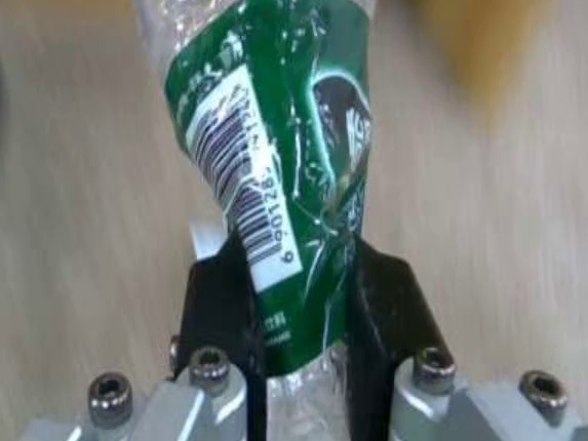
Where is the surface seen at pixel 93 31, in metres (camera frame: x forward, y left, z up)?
(0.531, 0.218, 0.155)

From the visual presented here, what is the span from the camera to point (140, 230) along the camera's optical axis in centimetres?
40.6

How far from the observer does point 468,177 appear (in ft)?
1.637

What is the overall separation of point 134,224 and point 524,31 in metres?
0.437

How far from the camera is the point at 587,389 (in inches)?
15.60

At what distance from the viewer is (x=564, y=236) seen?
1.571ft

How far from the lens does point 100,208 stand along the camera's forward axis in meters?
0.411

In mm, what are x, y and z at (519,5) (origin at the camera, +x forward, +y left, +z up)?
(547, -233, 167)

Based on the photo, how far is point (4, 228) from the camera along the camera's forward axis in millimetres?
386

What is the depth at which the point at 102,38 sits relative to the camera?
0.527 metres

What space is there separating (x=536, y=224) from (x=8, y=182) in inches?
18.70

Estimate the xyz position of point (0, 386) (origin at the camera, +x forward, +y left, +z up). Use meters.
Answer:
(0.317, 0.200, -0.084)

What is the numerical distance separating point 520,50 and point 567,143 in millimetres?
92

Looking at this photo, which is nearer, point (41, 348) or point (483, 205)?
point (41, 348)

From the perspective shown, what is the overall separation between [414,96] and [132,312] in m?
0.348

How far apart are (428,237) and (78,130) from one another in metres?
0.329

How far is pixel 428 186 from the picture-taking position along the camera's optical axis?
48.6 cm

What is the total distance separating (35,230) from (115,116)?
122mm

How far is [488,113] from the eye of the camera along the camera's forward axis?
1.825 feet

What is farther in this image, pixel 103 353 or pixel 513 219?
pixel 513 219

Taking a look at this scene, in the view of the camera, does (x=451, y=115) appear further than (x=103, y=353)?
Yes
